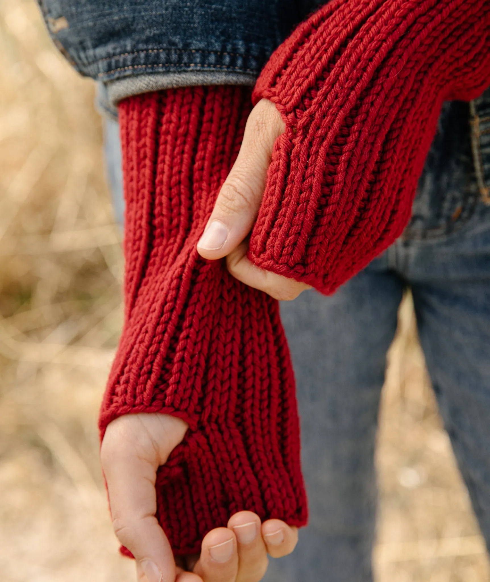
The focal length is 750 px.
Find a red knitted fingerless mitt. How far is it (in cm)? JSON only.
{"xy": [201, 324], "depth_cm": 33.7}
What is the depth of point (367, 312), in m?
0.424
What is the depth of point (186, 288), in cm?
33.5
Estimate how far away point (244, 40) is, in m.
0.336
